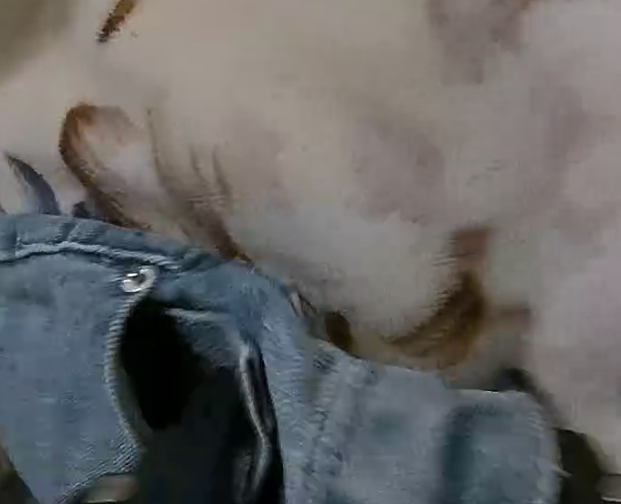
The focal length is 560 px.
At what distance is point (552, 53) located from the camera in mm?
56

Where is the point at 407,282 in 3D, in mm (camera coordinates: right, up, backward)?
(12, -4, -70)

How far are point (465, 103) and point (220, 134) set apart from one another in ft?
0.124

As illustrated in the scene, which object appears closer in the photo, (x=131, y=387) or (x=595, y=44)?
(x=595, y=44)

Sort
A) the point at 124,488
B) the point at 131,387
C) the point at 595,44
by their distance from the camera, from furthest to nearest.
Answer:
the point at 131,387 → the point at 124,488 → the point at 595,44

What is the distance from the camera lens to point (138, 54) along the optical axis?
9.1 cm

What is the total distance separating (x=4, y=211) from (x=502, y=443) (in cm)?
12.2

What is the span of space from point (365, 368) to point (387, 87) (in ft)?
0.126

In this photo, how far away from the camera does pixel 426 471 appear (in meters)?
0.071

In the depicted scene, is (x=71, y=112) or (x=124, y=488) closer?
(x=124, y=488)

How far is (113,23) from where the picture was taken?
95 mm

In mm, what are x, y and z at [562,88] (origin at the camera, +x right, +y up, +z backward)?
(28, 18, -56)

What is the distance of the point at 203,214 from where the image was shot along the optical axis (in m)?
0.088

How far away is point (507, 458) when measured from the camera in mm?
66

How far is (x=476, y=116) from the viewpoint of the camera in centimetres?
6.2

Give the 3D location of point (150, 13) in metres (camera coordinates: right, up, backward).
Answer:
(-0.029, 0.041, -0.089)

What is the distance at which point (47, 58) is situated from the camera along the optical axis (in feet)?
0.354

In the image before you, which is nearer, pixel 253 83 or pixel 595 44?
pixel 595 44

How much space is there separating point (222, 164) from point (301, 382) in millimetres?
34

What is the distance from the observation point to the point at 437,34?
0.207 ft

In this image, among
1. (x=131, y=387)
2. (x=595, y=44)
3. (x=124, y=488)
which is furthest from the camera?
(x=131, y=387)

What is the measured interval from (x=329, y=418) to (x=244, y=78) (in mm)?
51
